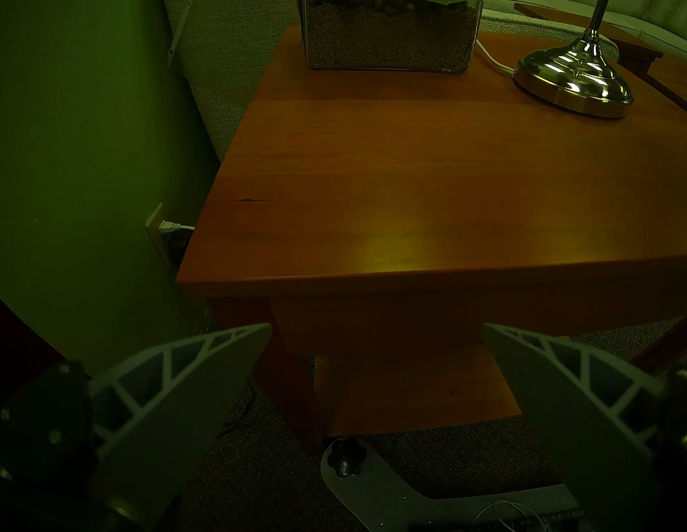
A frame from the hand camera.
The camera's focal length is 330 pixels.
How far is pixel (314,530) from where the picture was taken?
A: 39.2 in B: 65.1 in C: 14.3 in D: 23.7 in
=> D: 23.7 in
Depth check: which is nearer the camera, pixel (651,94) or pixel (443,467)?
A: pixel (443,467) B: pixel (651,94)
=> B: pixel (651,94)
What's the depth of pixel (502,242) in this frame?
A: 7.5 in B: 20.2 in C: 12.3 in
=> A: 7.5 in
Which is farther out, pixel (75,121) or pixel (569,14)?
A: pixel (569,14) B: pixel (75,121)
=> A: pixel (569,14)
Depth estimate for pixel (486,104), please.
A: 12.3 in B: 24.2 in C: 47.7 in D: 6.2 in
=> A: 12.3 in
How far are pixel (651,94) and pixel (569,14) from each other?
A: 15.2 in B: 8.7 in C: 26.5 in D: 46.2 in
=> C: 26.5 in
